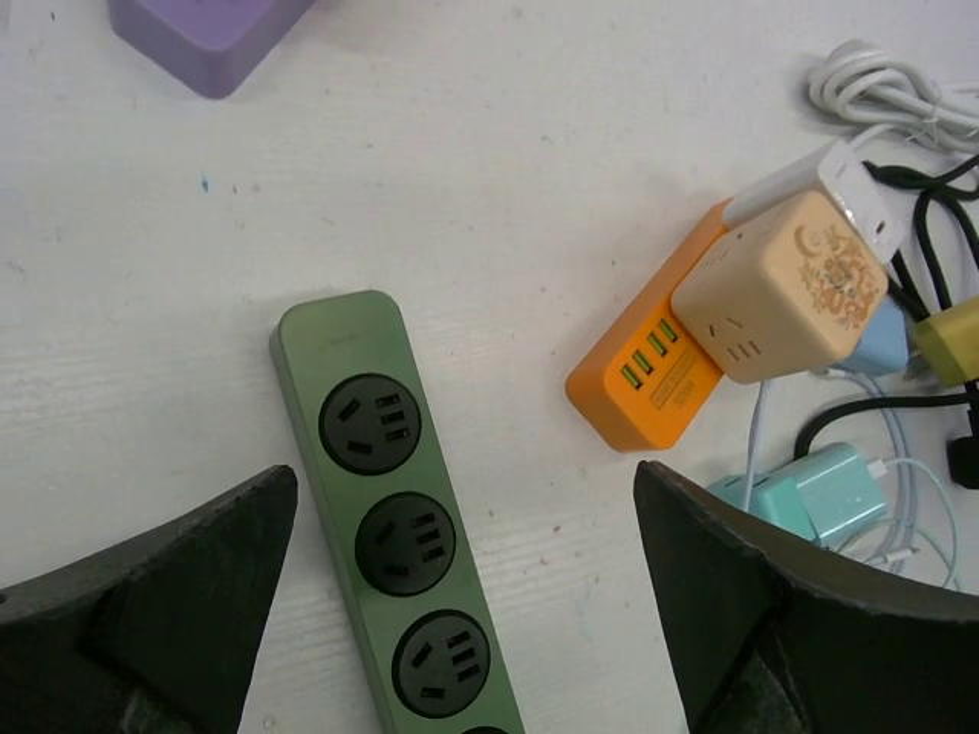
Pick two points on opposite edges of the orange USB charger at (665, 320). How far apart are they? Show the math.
Actual span ≈ 4.9 cm
Edges: (637, 297), (715, 363)
Span in the image = √((715 − 637)² + (363 − 297)²) = 102 px
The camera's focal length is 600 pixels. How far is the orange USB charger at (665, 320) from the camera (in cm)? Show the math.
Distance from the camera = focal length × actual span ÷ span in the image = 600 × 4.9 ÷ 102 = 28.8 cm
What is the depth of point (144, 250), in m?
0.217
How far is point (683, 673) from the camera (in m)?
0.114
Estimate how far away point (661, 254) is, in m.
0.318
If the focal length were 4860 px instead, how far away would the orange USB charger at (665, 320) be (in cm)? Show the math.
Distance from the camera = focal length × actual span ÷ span in the image = 4860 × 4.9 ÷ 102 = 233.5 cm
